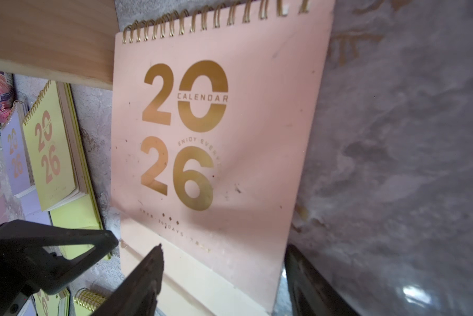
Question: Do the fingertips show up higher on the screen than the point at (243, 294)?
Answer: yes

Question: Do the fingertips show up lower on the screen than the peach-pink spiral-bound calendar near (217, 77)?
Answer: yes

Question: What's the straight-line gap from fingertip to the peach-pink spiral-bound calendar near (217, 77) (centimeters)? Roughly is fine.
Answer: 9 cm

